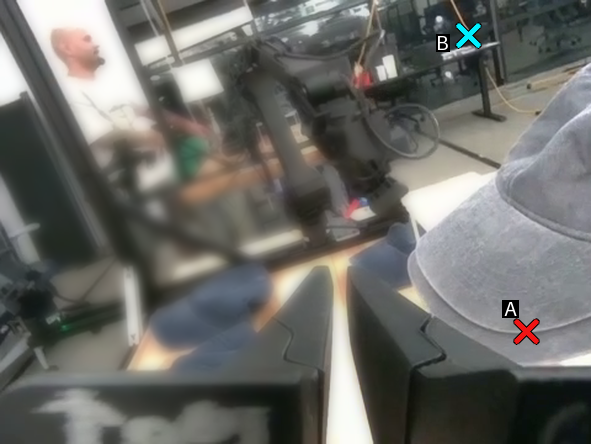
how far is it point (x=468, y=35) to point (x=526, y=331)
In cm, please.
462.1cm
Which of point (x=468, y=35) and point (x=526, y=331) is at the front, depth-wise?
point (x=526, y=331)
